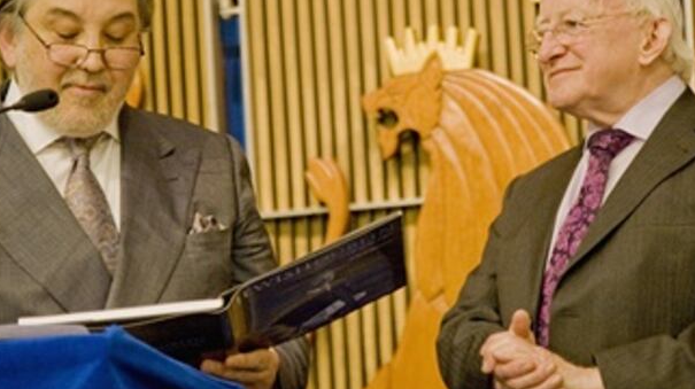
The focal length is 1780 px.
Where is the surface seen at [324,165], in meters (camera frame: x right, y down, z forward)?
(-0.06, -0.08, 4.79)

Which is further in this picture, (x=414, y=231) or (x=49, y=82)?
(x=414, y=231)

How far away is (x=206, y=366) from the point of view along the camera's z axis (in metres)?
2.86

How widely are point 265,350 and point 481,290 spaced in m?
0.78

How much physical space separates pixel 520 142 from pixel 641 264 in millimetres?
1365

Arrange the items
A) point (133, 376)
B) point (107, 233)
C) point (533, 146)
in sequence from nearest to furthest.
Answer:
point (133, 376) < point (107, 233) < point (533, 146)

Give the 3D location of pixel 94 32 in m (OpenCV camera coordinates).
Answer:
(-0.46, -0.29, 3.24)

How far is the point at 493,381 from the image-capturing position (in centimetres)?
342

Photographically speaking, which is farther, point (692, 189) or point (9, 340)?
point (692, 189)

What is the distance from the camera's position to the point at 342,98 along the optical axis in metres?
4.82

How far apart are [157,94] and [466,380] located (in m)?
1.86

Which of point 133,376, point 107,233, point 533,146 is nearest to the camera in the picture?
point 133,376

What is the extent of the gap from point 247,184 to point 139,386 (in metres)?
1.12

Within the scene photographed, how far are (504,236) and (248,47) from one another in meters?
1.48

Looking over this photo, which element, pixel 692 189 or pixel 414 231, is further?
pixel 414 231

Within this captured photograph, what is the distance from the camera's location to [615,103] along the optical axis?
352cm

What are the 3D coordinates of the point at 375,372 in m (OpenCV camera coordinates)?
(0.07, 0.48, 4.75)

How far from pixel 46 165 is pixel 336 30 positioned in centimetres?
169

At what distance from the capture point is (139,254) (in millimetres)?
3115

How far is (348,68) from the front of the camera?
4.83 m

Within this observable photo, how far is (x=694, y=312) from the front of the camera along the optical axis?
3.26 m

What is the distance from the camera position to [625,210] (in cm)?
333

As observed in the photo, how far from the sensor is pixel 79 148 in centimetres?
328
